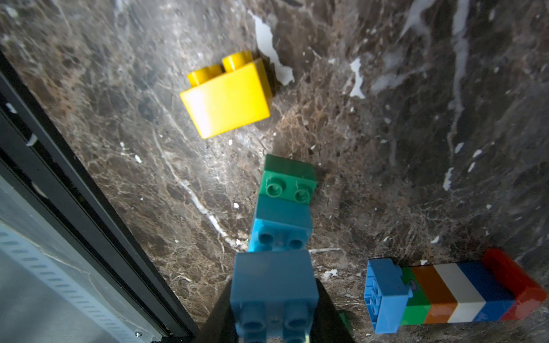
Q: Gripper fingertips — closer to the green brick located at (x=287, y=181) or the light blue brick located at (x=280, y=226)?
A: The light blue brick.
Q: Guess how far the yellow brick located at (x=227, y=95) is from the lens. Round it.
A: 8 cm.
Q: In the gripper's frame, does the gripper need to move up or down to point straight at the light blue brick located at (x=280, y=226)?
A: Up.
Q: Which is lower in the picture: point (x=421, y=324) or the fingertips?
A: Point (x=421, y=324).
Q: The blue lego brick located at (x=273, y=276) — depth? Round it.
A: 7 cm.
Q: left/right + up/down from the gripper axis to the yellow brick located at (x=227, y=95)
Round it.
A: Left 2 cm / up 8 cm.
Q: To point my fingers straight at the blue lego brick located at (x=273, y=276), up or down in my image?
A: Up.
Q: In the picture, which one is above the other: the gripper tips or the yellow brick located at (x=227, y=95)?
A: The yellow brick located at (x=227, y=95).
